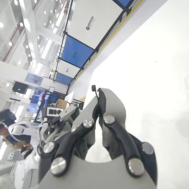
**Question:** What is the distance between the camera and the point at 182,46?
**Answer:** Approx. 8.8 in.

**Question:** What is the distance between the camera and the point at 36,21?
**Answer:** Approx. 210.7 in.

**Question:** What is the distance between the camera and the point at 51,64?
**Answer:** Approx. 236.2 in.

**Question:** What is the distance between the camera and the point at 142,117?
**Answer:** Approx. 10.2 in.

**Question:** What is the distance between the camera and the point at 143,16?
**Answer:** Approx. 60.5 in.

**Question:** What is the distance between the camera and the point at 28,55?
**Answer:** Approx. 230.4 in.

